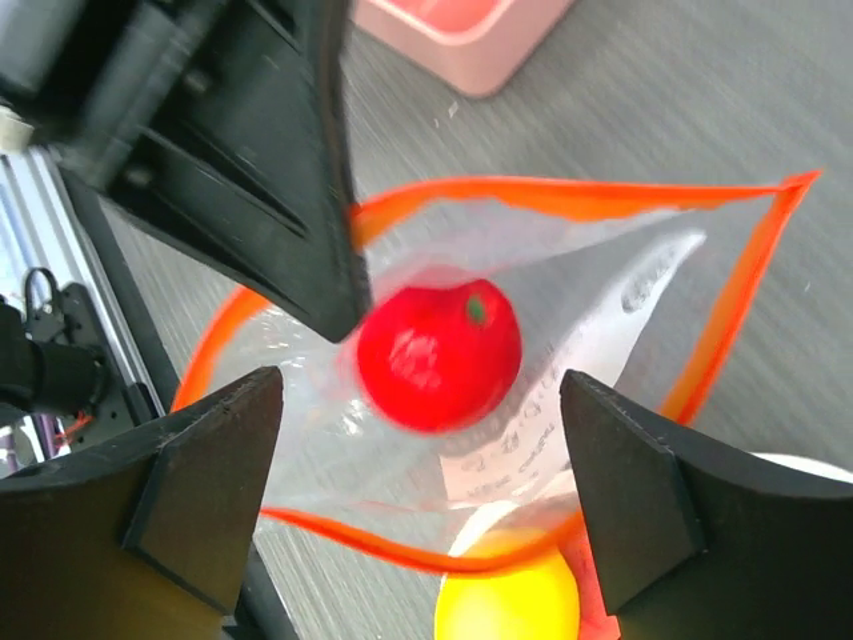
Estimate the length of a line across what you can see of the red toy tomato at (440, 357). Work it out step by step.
True size ~ 7.5 cm
Opposite edges: (355, 367), (521, 348)
Size in pixels = sqrt((521 - 355)**2 + (367 - 348)**2) = 167 px
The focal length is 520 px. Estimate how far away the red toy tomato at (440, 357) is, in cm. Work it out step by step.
Depth = focal length * true size / size in pixels = 520 * 7.5 / 167 = 23.4 cm
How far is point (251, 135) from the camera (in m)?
0.136
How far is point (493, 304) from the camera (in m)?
0.231
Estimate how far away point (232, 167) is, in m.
0.139
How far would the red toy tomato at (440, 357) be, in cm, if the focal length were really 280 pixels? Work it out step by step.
Depth = focal length * true size / size in pixels = 280 * 7.5 / 167 = 12.6 cm
